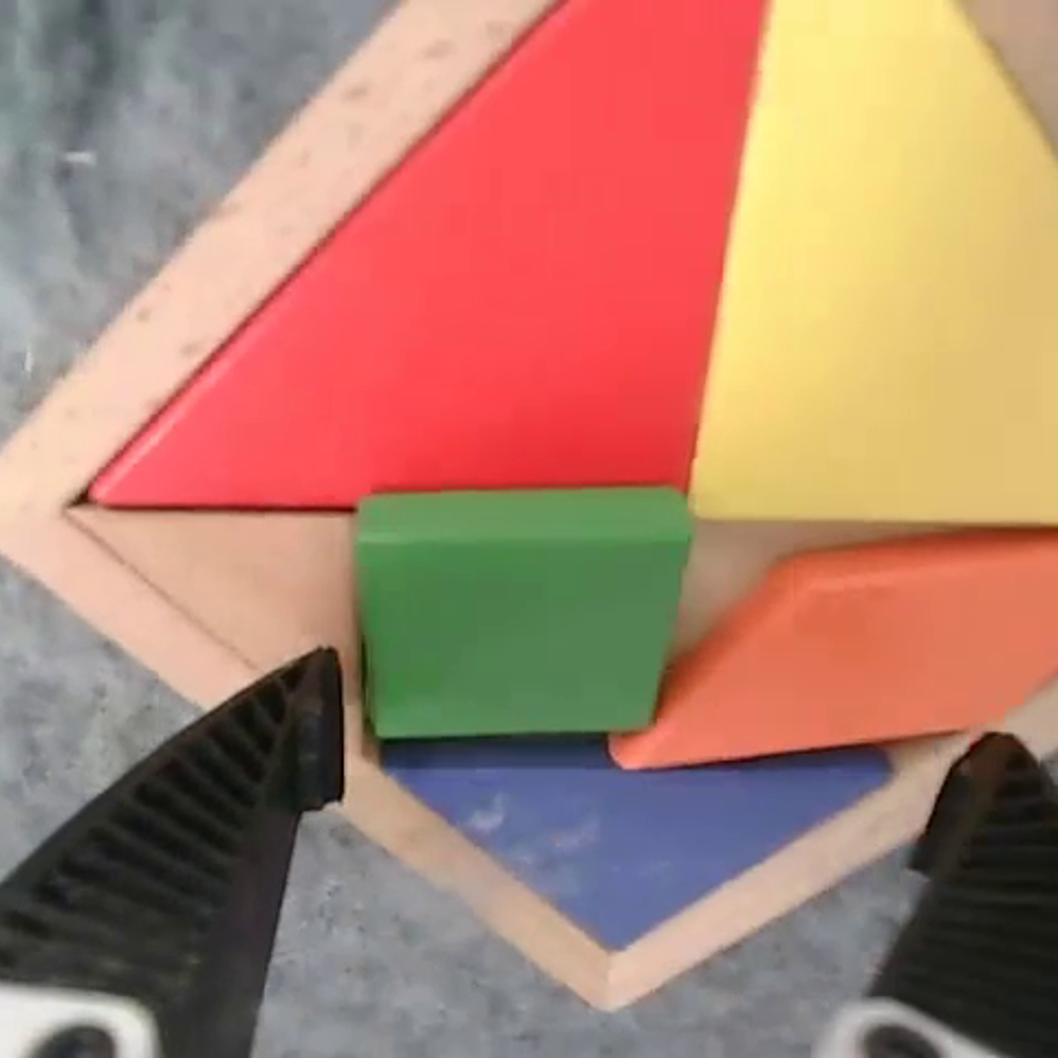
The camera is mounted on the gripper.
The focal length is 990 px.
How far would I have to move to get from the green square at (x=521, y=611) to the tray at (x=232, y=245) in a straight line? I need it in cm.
5.4 cm.
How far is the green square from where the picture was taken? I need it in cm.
12.1 cm.
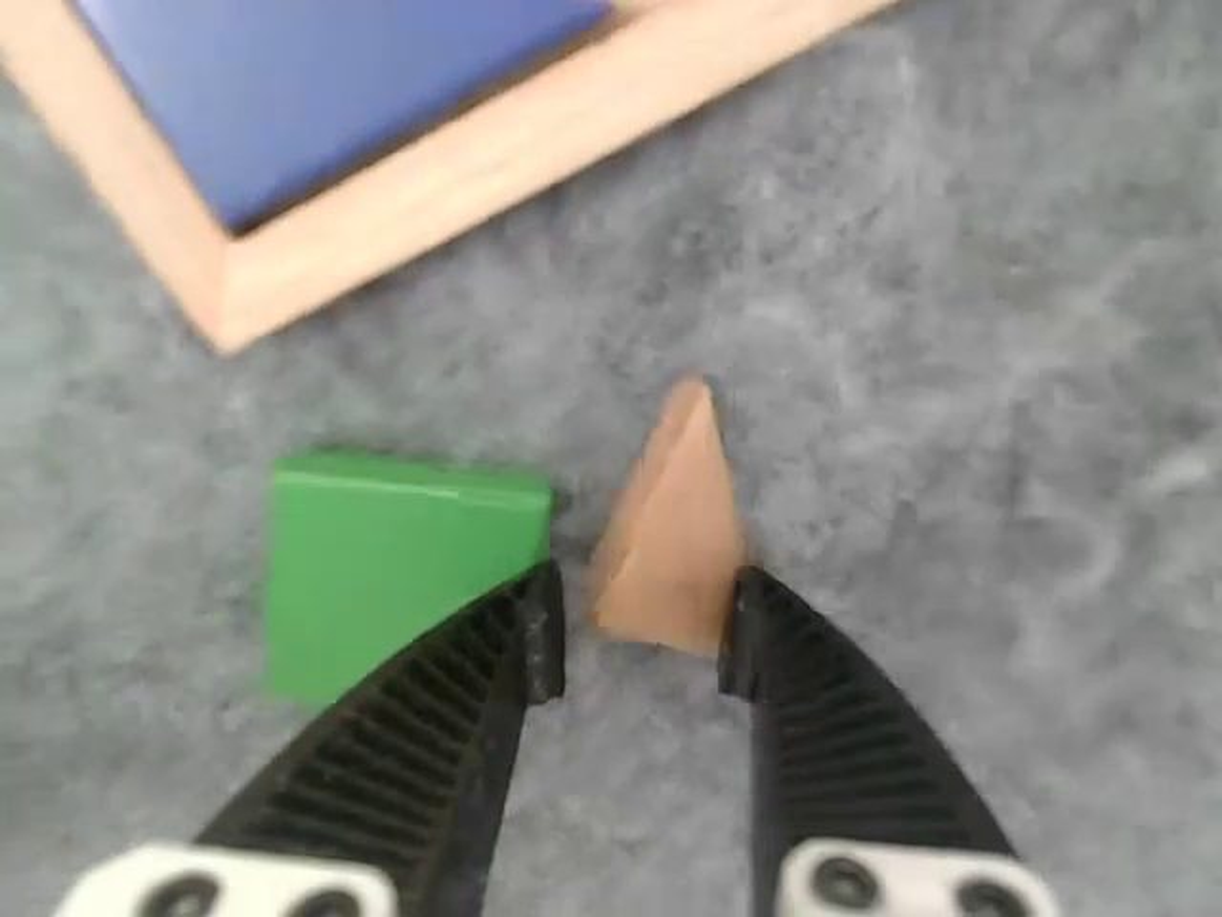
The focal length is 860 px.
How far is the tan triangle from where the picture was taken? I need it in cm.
12.1 cm.
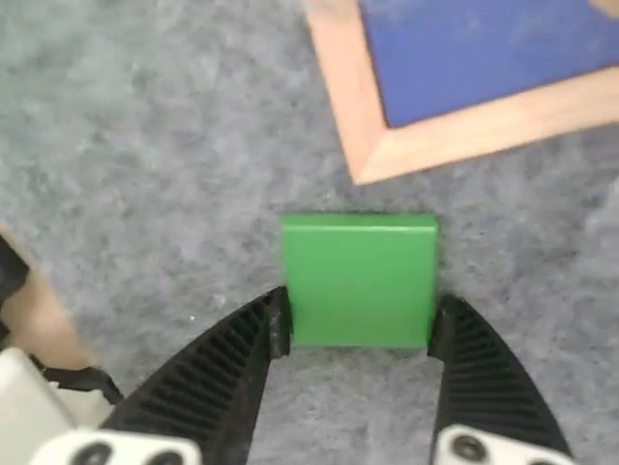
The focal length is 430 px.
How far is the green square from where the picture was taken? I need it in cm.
11.9 cm.
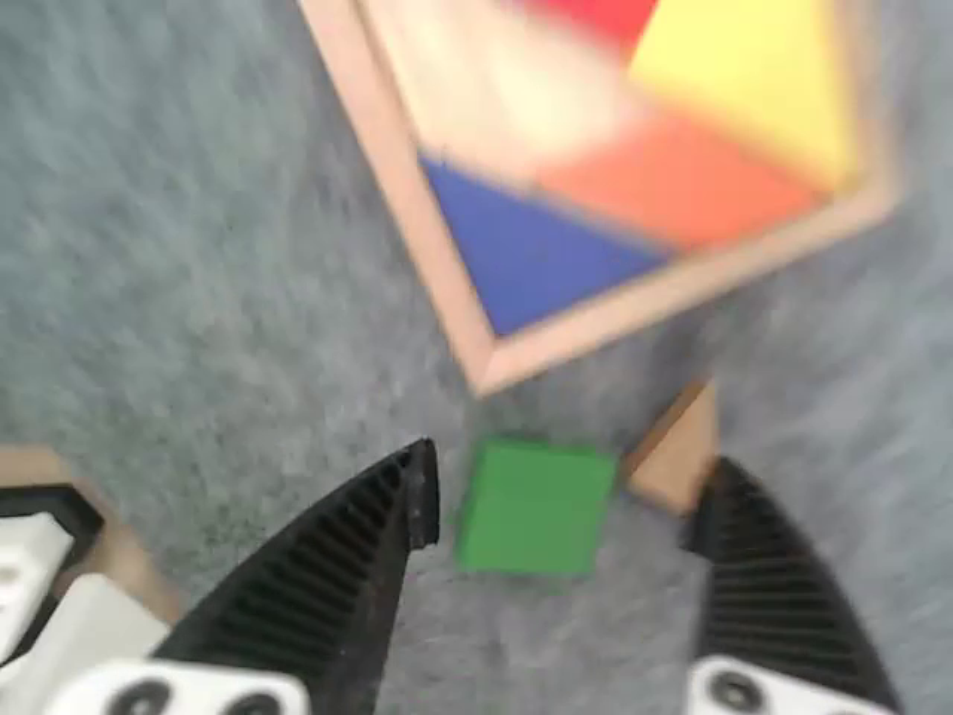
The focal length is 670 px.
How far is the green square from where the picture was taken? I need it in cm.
17.7 cm.
